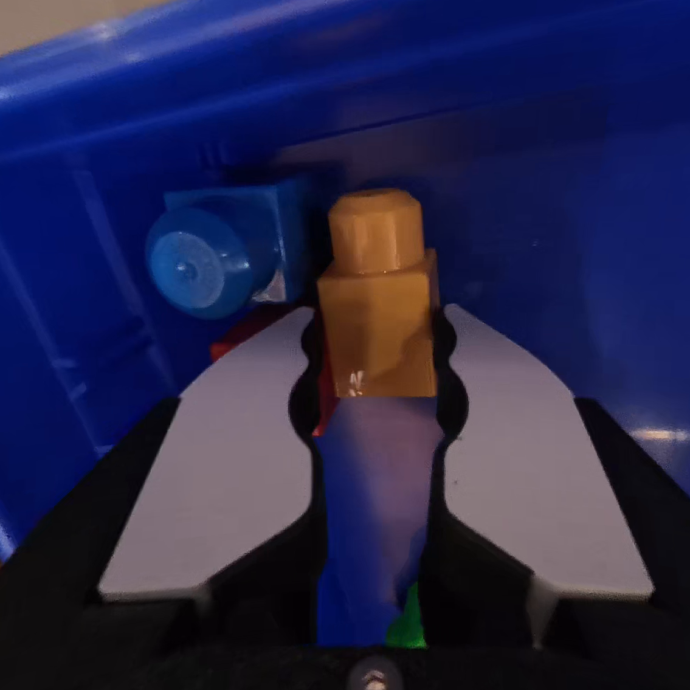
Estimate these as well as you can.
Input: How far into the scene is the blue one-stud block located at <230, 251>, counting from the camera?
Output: The blue one-stud block located at <230, 251> sits about 11.3 cm away.
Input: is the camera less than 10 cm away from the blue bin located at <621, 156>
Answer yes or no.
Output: no
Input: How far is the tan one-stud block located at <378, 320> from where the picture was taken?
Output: It's about 13.6 cm away.
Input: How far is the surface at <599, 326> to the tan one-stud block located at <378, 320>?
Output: Around 7.7 cm.
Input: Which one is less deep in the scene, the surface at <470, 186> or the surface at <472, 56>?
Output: Should be the surface at <472, 56>.
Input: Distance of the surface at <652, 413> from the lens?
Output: Somewhere near 16.3 cm.
